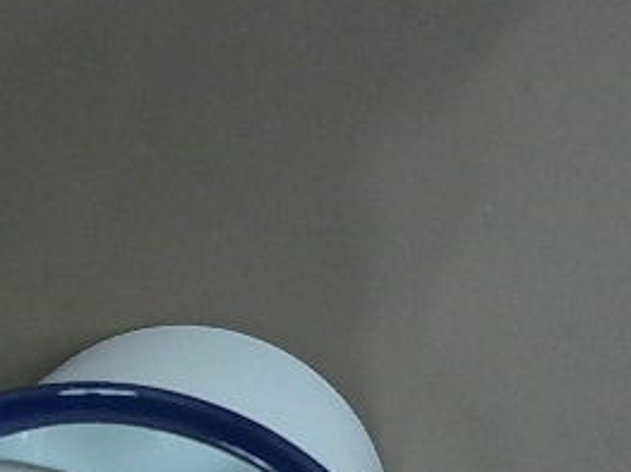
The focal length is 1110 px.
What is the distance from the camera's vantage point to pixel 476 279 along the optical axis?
261 mm

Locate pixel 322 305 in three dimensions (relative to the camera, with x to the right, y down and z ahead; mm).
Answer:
(2, 17, 263)

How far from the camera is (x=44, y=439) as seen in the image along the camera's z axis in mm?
176

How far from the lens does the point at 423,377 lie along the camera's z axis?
26.4 cm

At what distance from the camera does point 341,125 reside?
260mm

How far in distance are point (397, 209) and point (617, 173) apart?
2.01 inches

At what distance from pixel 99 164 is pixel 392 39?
2.93 inches

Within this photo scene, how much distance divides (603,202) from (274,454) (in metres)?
0.12

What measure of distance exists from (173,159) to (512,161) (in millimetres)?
79

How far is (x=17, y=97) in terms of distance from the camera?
26.3 cm

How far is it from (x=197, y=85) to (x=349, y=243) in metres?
0.05

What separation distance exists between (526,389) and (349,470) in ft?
0.16

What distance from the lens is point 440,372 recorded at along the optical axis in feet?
0.86

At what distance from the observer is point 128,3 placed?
0.26 metres

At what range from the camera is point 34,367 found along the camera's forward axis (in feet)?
0.88

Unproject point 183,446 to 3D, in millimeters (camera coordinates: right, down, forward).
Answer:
(-21, 34, 176)

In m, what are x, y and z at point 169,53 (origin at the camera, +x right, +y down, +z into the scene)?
(-0.034, -0.043, 0.260)

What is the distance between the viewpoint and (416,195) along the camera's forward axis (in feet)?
0.85
